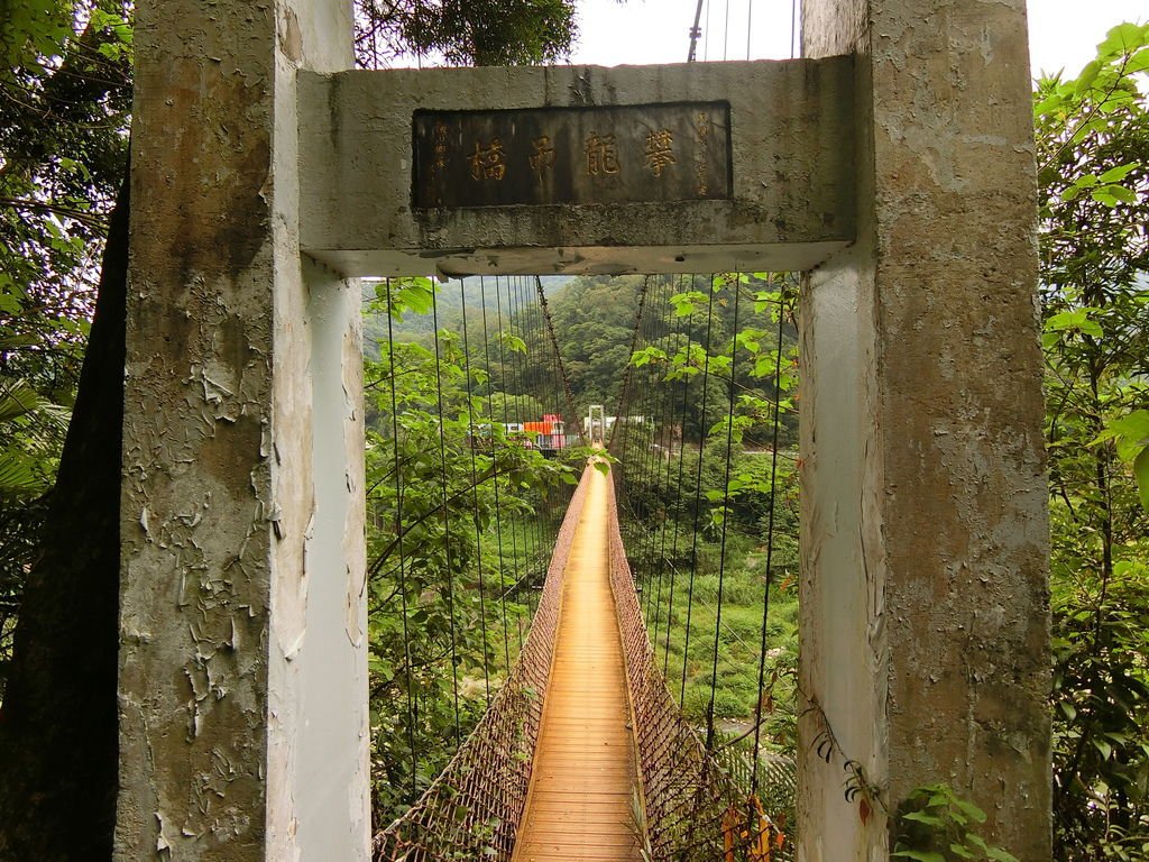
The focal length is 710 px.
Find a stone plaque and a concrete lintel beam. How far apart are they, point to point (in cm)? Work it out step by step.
Stone plaque: pixel (572, 155), depth: about 238.8 cm
Concrete lintel beam: pixel (612, 236), depth: about 236.1 cm
Gap across the image: about 30.7 cm
Depth gap = 238.8 - 236.1 = 2.7 cm
Distance = sqrt(gap across the image^2 + depth gap^2) = sqrt(30.7^2 + 2.7^2) = 30.8 cm
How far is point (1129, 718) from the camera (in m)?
2.63
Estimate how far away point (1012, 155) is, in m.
2.13
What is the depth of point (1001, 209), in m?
2.13
